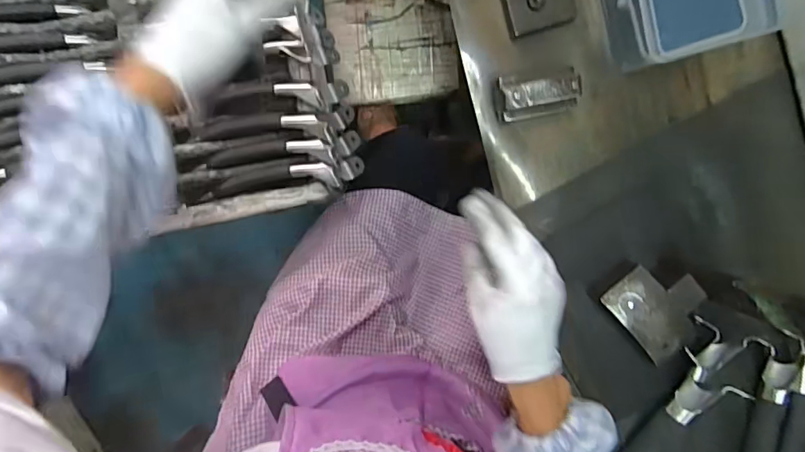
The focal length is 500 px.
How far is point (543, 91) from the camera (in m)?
0.445
